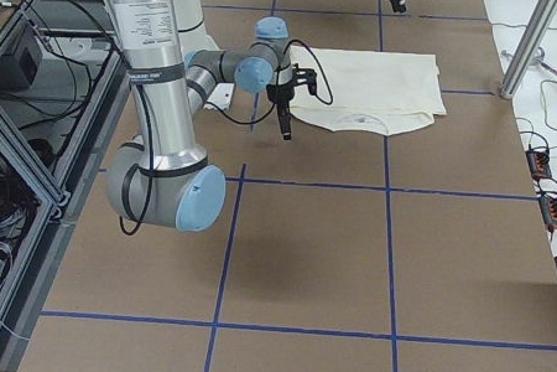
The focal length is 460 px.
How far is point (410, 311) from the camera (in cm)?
104.2
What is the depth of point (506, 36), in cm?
179.5
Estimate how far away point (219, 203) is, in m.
0.82
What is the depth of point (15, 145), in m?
1.81
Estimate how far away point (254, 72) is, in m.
1.00
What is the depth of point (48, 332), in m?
1.01
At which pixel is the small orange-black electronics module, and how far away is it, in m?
(537, 161), 1.383 m
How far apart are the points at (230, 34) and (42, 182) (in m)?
1.09
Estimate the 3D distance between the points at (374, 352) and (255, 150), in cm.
63.8
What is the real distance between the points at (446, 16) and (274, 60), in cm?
94.9
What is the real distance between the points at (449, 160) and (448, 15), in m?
0.71
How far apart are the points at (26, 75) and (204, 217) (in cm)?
226.7
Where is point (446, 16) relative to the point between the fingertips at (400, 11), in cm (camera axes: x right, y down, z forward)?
22.2, -8.0, 24.3
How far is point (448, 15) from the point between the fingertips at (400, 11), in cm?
35.0
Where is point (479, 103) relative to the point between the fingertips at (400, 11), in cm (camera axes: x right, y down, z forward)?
24.6, 29.4, -1.6
